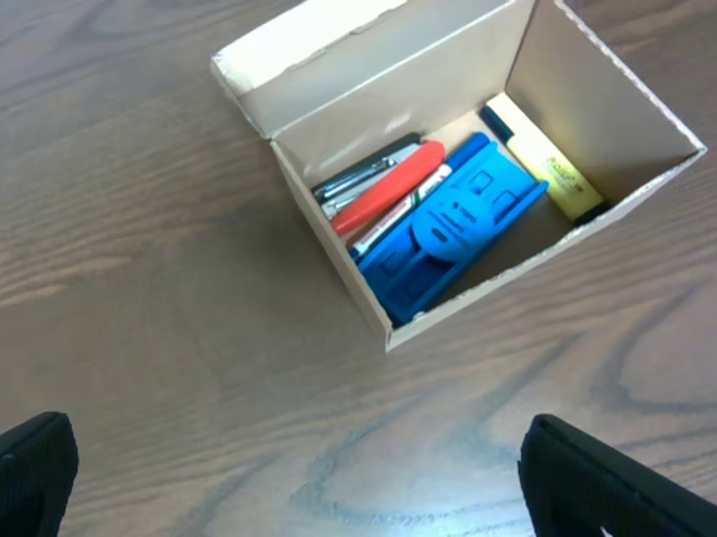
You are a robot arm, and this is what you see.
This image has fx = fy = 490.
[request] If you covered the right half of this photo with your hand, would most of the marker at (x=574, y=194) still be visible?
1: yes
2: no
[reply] 2
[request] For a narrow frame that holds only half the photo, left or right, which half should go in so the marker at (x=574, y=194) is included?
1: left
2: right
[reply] 2
